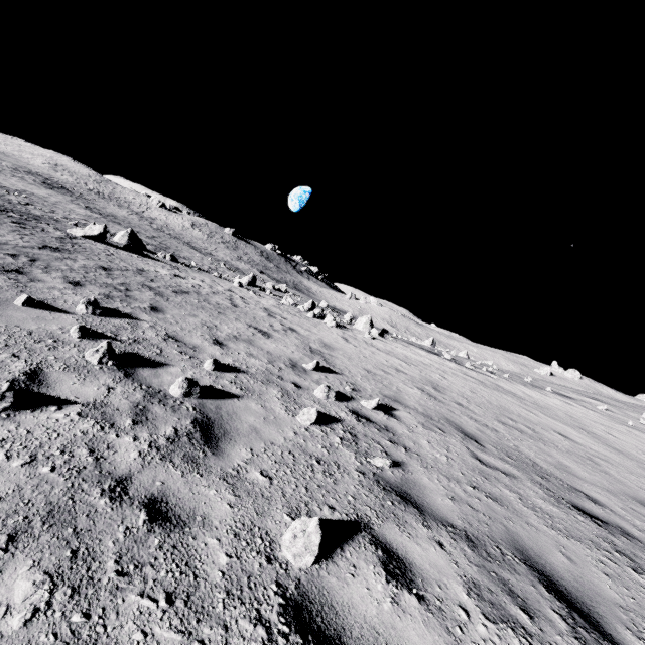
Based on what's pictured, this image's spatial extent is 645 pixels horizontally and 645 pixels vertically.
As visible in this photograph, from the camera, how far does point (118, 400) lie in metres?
3.76

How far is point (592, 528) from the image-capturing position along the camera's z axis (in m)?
4.98

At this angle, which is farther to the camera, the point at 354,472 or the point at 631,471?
the point at 631,471

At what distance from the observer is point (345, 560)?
8.80 feet

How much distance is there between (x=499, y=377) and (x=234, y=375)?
1753cm

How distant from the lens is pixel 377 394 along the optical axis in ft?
26.1

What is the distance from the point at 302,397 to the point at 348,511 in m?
2.80

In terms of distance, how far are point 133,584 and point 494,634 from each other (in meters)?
2.67

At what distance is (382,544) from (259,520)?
1.19 meters

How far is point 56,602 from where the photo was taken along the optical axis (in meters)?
1.72

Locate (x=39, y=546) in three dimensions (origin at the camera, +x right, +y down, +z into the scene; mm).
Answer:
(-1709, 1355, 1949)

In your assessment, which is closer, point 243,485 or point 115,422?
point 243,485

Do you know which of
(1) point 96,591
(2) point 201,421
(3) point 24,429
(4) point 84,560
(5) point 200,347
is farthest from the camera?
(5) point 200,347

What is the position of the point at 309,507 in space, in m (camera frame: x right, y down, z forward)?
(-0.12, 1.81, 3.16)

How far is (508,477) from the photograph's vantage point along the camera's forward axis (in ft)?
18.9

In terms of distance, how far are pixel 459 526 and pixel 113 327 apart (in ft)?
21.1

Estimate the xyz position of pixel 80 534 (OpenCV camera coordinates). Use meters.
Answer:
(-1.58, 1.39, 2.11)

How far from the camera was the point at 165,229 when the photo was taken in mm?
68625

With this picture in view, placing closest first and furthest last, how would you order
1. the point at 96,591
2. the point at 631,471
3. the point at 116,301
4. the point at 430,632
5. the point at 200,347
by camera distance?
1. the point at 96,591
2. the point at 430,632
3. the point at 200,347
4. the point at 116,301
5. the point at 631,471

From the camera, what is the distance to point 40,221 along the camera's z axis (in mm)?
18266

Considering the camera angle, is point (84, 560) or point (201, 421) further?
point (201, 421)

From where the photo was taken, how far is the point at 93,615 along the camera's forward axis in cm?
172

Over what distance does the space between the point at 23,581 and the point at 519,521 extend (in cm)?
519
